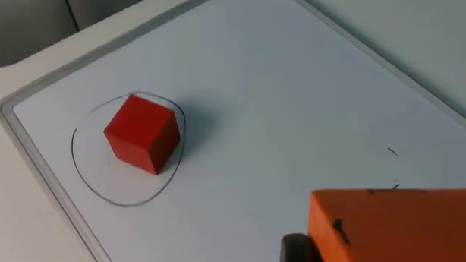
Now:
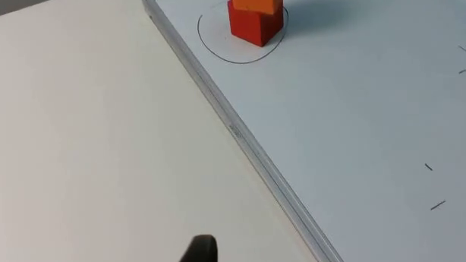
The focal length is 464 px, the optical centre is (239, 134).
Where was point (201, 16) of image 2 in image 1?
[75, 131]
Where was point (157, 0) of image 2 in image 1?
[15, 108]
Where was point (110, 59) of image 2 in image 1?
out of view
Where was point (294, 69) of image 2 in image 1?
[200, 206]
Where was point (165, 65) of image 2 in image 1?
[34, 219]
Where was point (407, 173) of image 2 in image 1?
out of view
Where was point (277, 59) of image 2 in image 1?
[178, 193]
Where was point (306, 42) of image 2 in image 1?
[211, 161]
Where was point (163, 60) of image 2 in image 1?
[30, 210]
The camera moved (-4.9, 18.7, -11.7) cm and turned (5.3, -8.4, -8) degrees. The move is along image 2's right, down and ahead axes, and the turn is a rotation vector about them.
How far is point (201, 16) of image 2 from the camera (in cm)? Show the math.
In image 1: (75, 131)
Lens distortion: small
With the camera's turn undone = (75, 131) rotated by (-5.3, 8.4, 8) degrees = (147, 156)
Disparity in y = 156 - 16 = 140 px
Pixels from centre = 156 - 134 = 22 px
Depth = (focal length × move down - pixels from centre × move ahead) / disparity = (464 × 18.7 - 22 × (-11.7)) / 140 = (8676.8 - (-257.4)) / 140 = 8934.2 / 140 = 63.8 cm
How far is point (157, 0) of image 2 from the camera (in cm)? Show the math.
In image 1: (15, 108)
Lens distortion: small
With the camera's turn undone = (15, 108) rotated by (-5.3, 8.4, 8) degrees = (97, 127)
Disparity in y = 127 - 0 = 127 px
Pixels from centre = 127 - 134 = -7 px
Depth = (focal length × move down - pixels from centre × move ahead) / disparity = (464 × 18.7 - (-7) × (-11.7)) / 127 = (8676.8 - 81.9) / 127 = 8594.9 / 127 = 67.7 cm
